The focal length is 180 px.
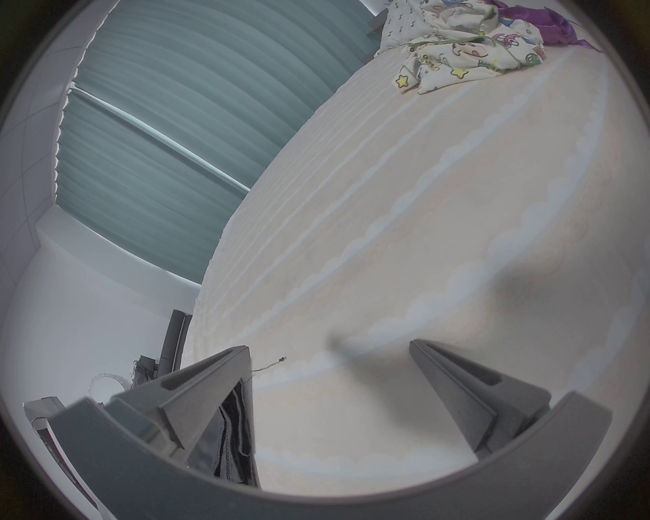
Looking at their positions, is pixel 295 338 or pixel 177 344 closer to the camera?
pixel 295 338

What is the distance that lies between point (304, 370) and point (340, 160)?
27.8 cm

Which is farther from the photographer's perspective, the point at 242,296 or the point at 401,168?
the point at 242,296

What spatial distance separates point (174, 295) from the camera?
5.647 feet

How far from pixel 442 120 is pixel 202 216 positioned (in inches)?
76.22

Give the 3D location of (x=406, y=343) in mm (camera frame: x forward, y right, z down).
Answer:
(87, 46, 47)

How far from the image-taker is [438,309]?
8.3cm

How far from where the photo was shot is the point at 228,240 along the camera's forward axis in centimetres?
78.9

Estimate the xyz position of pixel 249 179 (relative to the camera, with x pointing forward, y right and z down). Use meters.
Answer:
(1.368, -0.649, -0.694)

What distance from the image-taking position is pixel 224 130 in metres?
1.042

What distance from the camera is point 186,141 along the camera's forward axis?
99.4 centimetres

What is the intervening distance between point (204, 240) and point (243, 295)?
6.060 ft

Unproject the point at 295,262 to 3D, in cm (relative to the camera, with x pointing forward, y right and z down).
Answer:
(21.2, -3.6, 0.2)

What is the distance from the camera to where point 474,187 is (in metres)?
0.089

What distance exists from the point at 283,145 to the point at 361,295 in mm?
1497

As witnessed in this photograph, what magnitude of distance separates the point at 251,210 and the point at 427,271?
2.243ft

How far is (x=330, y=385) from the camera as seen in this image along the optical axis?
107 millimetres

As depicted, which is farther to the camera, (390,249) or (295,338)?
(295,338)

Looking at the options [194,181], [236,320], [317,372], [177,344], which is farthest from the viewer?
[177,344]

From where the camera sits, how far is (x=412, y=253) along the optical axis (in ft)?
0.353

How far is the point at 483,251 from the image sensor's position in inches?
2.96

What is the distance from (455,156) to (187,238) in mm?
2200

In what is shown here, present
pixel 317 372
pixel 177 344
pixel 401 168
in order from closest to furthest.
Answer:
1. pixel 317 372
2. pixel 401 168
3. pixel 177 344
